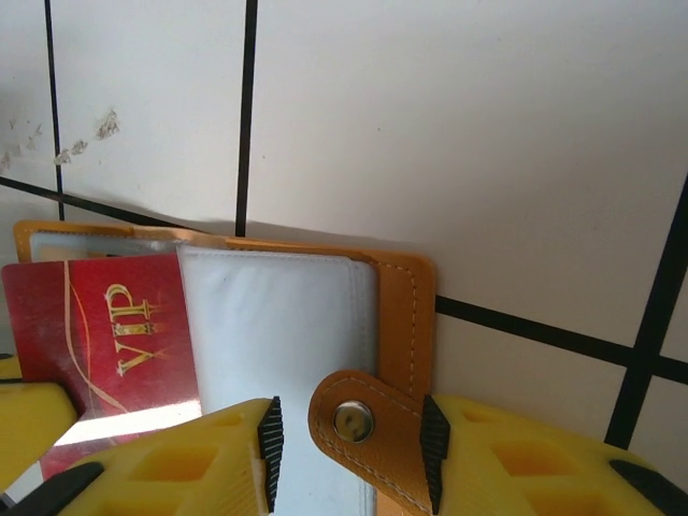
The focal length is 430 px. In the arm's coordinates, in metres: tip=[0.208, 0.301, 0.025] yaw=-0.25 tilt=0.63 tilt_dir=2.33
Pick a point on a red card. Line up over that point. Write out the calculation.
Red card: at (108, 333)
Going straight down, the gripper lands at: (360, 412)
Error right in the picture ≈ -0.084 m
Error up in the picture ≈ 0.009 m
Picture right, in the arm's axes = (cos(yaw), sin(yaw)) = (cos(-0.25), sin(-0.25)) = (0.969, -0.247)
Picture up, in the arm's axes = (-sin(yaw), cos(yaw)) = (0.247, 0.969)
Move = error right × picture right + error up × picture up = -0.084 × (0.969, -0.247) + 0.009 × (0.247, 0.969) = (-0.079, 0.029) m
New position = tip + move = (0.208, 0.301) + (-0.079, 0.029) = (0.129, 0.330) m
Length of the move = √((-0.079)² + 0.029²) = 0.084 m
Already lined up (within 0.02 m)? 0.084 ≥ 0.02, so no
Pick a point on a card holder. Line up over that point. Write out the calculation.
Card holder: at (402, 312)
Going straight down, the gripper lands at: (360, 412)
Error right in the picture ≈ 0.007 m
Error up in the picture ≈ 0.022 m
Picture right, in the arm's axes = (cos(yaw), sin(yaw)) = (cos(-0.25), sin(-0.25)) = (0.969, -0.247)
Picture up, in the arm's axes = (-sin(yaw), cos(yaw)) = (0.247, 0.969)
Move = error right × picture right + error up × picture up = 0.007 × (0.969, -0.247) + 0.022 × (0.247, 0.969) = (0.012, 0.020) m
New position = tip + move = (0.208, 0.301) + (0.012, 0.020) = (0.220, 0.321) m
Length of the move = √(0.012² + 0.020²) = 0.023 m
Already lined up (within 0.02 m)? 0.023 ≥ 0.02, so no
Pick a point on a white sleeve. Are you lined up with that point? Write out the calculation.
White sleeve: at (270, 321)
Going straight down, the gripper lands at: (360, 412)
Error right in the picture ≈ -0.029 m
Error up in the picture ≈ 0.016 m
Picture right, in the arm's axes = (cos(yaw), sin(yaw)) = (cos(-0.25), sin(-0.25)) = (0.969, -0.247)
Picture up, in the arm's axes = (-sin(yaw), cos(yaw)) = (0.247, 0.969)
Move = error right × picture right + error up × picture up = -0.029 × (0.969, -0.247) + 0.016 × (0.247, 0.969) = (-0.024, 0.023) m
New position = tip + move = (0.208, 0.301) + (-0.024, 0.023) = (0.184, 0.324) m
Length of the move = √((-0.024)² + 0.023²) = 0.033 m
Lined up (within 0.02 m)? 0.033 ≥ 0.02, so no
